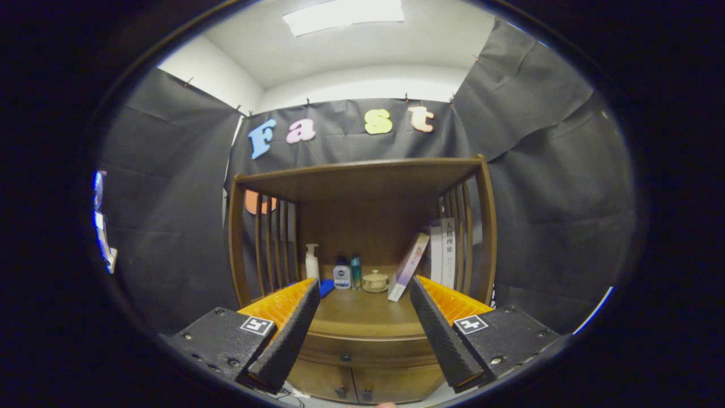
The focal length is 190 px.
Is the shelf at pixel [362, 226] or the point at [282, 155] the nearer one? Answer N/A if you can't see it. Answer: The shelf at pixel [362, 226].
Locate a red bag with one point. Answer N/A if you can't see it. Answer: N/A
